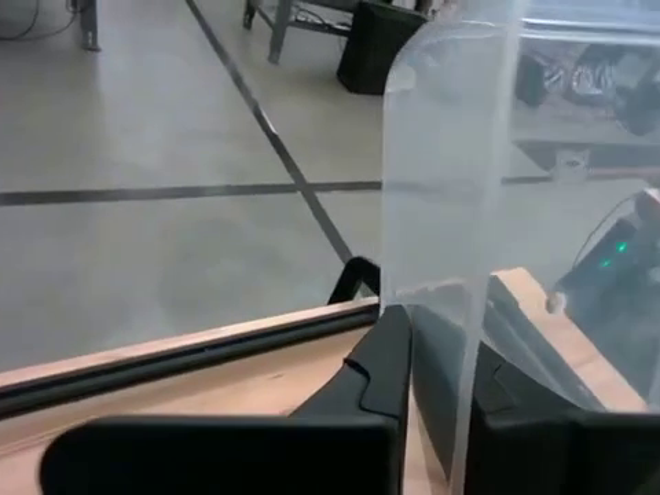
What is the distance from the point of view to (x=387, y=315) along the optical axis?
0.10 metres

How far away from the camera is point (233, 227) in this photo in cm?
198.7

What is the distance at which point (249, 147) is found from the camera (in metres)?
2.48

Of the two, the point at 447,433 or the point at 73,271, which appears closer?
the point at 447,433

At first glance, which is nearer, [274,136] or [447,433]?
[447,433]

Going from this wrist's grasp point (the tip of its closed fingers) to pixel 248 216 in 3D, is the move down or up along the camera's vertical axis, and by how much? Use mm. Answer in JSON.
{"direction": "up", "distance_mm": 159}

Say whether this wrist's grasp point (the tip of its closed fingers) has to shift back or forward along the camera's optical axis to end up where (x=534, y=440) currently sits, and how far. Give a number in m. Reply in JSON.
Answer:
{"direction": "back", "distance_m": 0.064}

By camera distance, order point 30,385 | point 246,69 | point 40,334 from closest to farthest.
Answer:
point 30,385
point 40,334
point 246,69

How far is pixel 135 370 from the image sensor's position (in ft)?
1.41

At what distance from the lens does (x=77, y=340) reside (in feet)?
4.70

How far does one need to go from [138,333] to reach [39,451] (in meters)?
1.20

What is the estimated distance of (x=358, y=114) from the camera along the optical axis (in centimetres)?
317.8

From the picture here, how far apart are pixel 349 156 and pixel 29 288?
1751mm

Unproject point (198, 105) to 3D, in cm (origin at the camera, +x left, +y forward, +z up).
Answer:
(74.4, 264.9, 81.7)

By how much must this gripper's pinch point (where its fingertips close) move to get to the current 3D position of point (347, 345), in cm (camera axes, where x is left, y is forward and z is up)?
(0.0, 41.7, -9.6)

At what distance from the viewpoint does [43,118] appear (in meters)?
2.17

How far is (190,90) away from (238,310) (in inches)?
65.29

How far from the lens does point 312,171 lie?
2.48 meters

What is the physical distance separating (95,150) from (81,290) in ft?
2.70

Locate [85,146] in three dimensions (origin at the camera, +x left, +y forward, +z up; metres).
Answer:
(1.085, 2.113, 0.453)

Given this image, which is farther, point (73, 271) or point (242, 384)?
point (73, 271)

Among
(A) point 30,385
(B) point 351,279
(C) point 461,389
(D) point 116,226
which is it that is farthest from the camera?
(D) point 116,226

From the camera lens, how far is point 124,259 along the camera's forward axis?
1.71 meters

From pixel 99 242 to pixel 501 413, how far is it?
1.89 m

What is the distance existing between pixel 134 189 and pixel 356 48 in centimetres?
197.0

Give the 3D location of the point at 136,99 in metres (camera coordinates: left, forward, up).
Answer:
(1.026, 2.504, 0.793)

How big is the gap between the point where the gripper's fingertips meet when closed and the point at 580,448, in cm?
7.2
